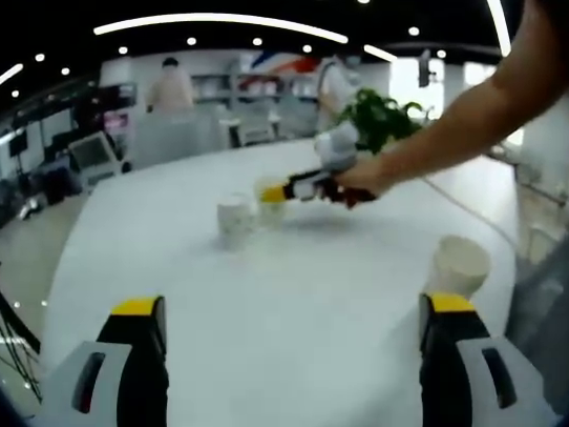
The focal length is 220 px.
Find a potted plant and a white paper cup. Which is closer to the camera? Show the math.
Potted plant: pixel (381, 121), depth ≈ 67.7 cm
White paper cup: pixel (234, 208), depth ≈ 34.0 cm
Comparison: 34.0 < 67.7
Closer to the camera: white paper cup
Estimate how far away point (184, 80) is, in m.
1.93
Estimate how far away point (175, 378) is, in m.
0.16
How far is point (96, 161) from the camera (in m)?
1.38
